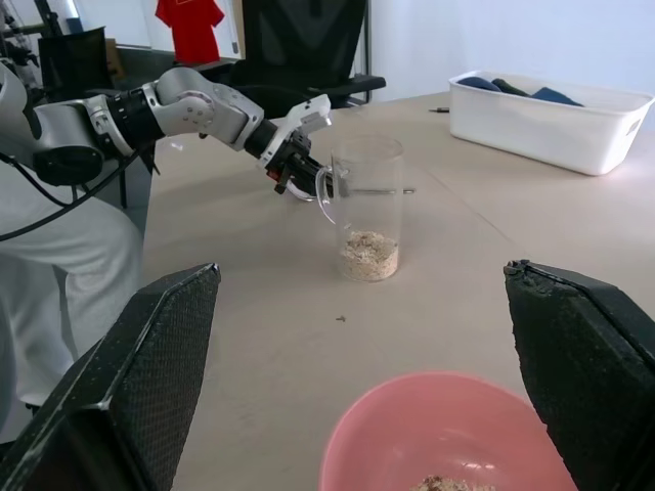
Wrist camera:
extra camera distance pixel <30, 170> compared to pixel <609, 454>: 12.8 in
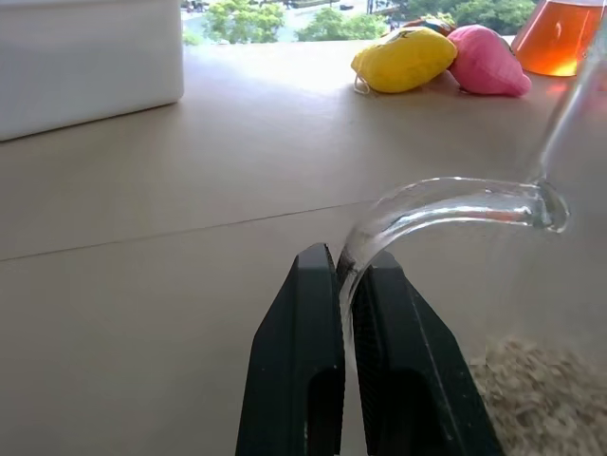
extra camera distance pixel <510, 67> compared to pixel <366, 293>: 11.9 in
